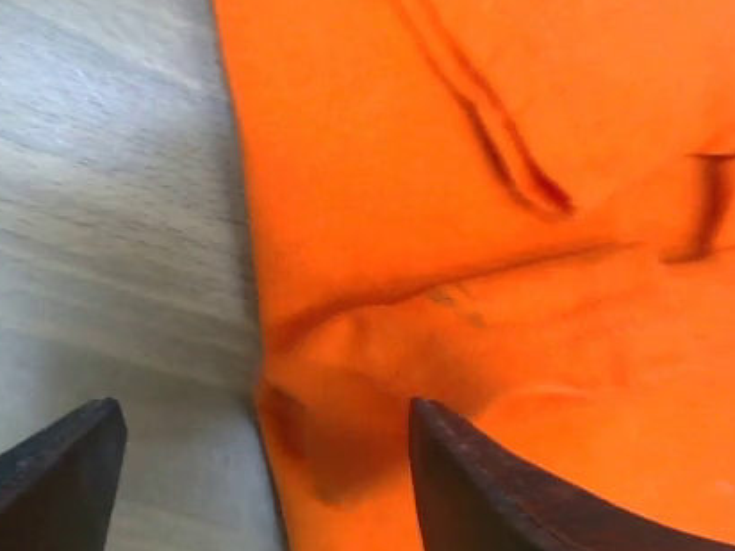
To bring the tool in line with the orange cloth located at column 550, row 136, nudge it right.
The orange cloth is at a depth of 6.5 in.
